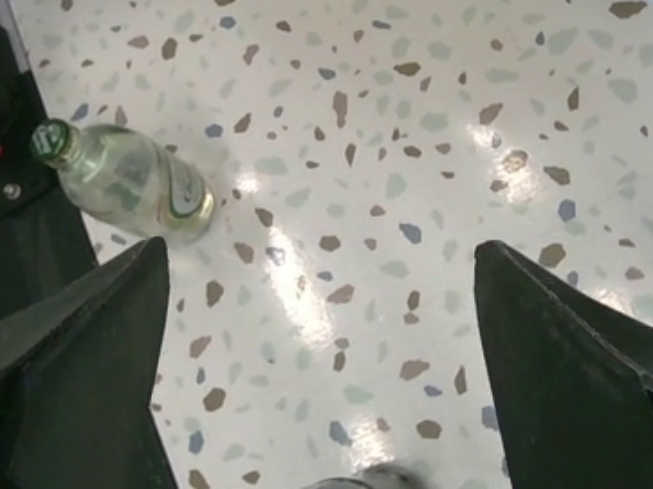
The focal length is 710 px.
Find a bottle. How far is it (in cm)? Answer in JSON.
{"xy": [121, 177], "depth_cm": 45.0}
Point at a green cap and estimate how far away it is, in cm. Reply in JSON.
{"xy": [53, 134], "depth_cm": 41.5}
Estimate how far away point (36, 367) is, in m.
0.083
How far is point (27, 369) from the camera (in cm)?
8.2
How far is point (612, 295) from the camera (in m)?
0.454
